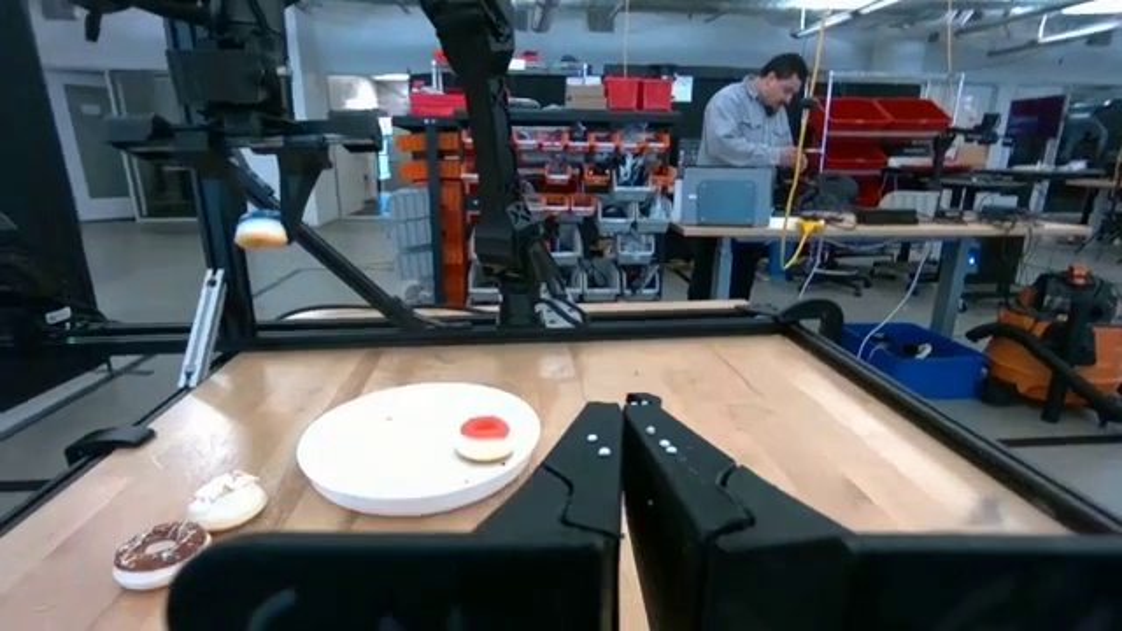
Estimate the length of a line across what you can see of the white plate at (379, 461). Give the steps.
Physical size ~ 18.2 cm
Opposite edges: (297, 455), (535, 444)
Size in the image = sqrt((535 - 297)**2 + (455 - 444)**2) = 238 px
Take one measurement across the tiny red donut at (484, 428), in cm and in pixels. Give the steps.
Physical size ~ 4.0 cm
Opposite edges: (461, 427), (509, 427)
Size in the image = 509 - 461 = 48 px
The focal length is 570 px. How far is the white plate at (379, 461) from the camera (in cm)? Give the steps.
Depth = focal length * physical size / size in the image = 570 * 18.2 / 238 = 43.6 cm
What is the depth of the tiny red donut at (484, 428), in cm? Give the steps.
Depth = focal length * physical size / size in the image = 570 * 4.0 / 48 = 47.5 cm
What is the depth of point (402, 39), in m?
4.35
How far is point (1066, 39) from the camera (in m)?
4.45
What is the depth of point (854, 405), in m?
0.56
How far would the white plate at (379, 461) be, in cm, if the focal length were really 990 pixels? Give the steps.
Depth = focal length * physical size / size in the image = 990 * 18.2 / 238 = 75.7 cm
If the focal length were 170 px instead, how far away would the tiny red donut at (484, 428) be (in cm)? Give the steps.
Depth = focal length * physical size / size in the image = 170 * 4.0 / 48 = 14.2 cm
